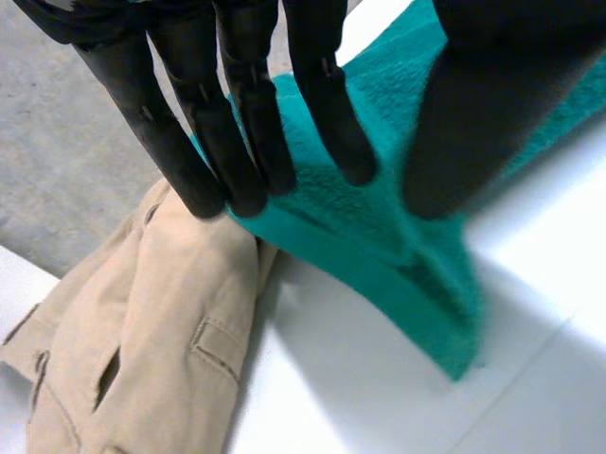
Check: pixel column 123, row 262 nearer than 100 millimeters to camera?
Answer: no
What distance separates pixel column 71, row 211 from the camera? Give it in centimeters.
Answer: 53.0 centimeters
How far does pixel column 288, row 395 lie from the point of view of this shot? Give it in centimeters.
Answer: 16.3 centimeters
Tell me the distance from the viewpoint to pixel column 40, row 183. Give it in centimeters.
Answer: 50.4 centimeters
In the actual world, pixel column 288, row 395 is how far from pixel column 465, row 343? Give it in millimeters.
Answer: 79 millimeters
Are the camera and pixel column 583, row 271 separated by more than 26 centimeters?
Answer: no
